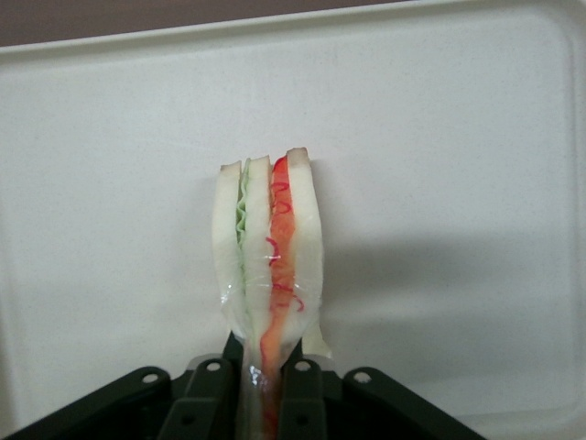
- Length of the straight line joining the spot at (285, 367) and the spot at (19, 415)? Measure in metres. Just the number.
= 0.217
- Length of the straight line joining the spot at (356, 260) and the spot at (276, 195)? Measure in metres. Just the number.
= 0.093
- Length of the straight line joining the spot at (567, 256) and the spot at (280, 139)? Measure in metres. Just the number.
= 0.188
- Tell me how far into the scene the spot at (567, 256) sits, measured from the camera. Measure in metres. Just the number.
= 0.215
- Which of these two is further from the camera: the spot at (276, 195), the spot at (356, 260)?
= spot at (356, 260)
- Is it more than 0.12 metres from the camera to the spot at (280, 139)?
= yep
